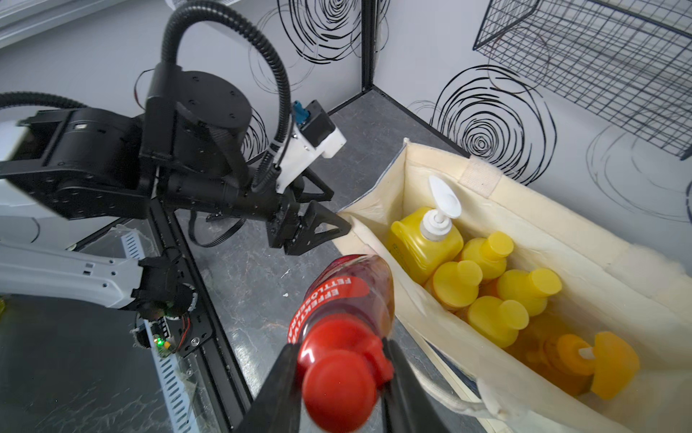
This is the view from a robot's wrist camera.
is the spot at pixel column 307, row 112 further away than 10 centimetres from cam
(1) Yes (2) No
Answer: 1
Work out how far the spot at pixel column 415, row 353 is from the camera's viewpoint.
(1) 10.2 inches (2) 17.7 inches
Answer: 2
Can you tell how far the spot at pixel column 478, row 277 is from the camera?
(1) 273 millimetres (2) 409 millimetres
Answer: 1
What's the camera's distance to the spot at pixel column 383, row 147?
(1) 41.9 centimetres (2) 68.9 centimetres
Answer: 2
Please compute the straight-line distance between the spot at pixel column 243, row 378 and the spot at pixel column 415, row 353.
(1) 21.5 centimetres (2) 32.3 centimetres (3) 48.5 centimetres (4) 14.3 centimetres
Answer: 2
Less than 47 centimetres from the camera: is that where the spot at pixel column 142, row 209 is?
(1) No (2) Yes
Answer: 2
